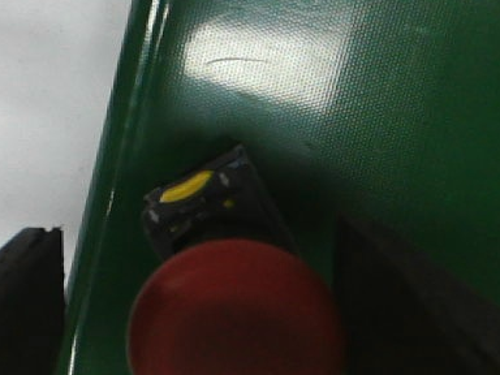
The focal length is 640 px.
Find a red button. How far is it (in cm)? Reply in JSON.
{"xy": [237, 331], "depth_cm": 11.2}
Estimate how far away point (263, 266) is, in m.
0.114
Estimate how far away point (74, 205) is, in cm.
25.6
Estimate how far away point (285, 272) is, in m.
0.114
